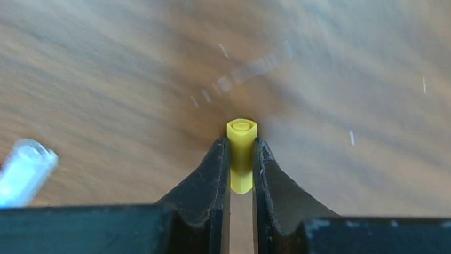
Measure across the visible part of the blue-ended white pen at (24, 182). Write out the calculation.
Actual span ≈ 1.8 cm
Endpoints: (1, 169), (38, 190)
Span in pixels = sqrt((38 - 1)^2 + (190 - 169)^2) = 43 px
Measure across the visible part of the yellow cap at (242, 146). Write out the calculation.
Actual span ≈ 3.3 cm
Endpoints: (242, 119), (242, 194)
Span in pixels = 194 - 119 = 75 px
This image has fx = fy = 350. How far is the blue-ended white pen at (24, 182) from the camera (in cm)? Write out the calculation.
Distance = focal length * actual span / span in pixels = 350 * 1.8 / 43 = 14.7 cm
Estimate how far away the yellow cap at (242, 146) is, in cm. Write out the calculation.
Distance = focal length * actual span / span in pixels = 350 * 3.3 / 75 = 15.4 cm
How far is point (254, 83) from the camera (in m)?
0.141
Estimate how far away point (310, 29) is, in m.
0.133
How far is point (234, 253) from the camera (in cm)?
18.4
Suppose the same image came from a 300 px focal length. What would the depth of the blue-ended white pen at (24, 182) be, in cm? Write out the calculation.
Distance = focal length * actual span / span in pixels = 300 * 1.8 / 43 = 12.6 cm
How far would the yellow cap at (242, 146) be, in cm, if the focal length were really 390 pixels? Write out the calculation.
Distance = focal length * actual span / span in pixels = 390 * 3.3 / 75 = 17.2 cm
